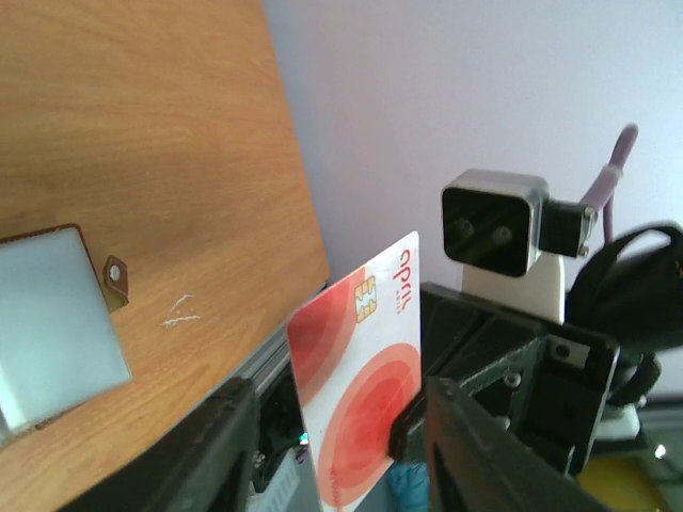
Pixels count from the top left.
For the red credit card near (358, 395) versus the surface at (126, 230), the deeper object is the surface at (126, 230).
The photo places the surface at (141, 412) at a depth of 11.6 in.
The surface at (479, 313) appears at a camera distance of 7.6 in.
The distance from the surface at (141, 412) to the red credit card near (358, 395) is 9.4 in.
The range from the camera to the surface at (155, 110) is 14.3 in.
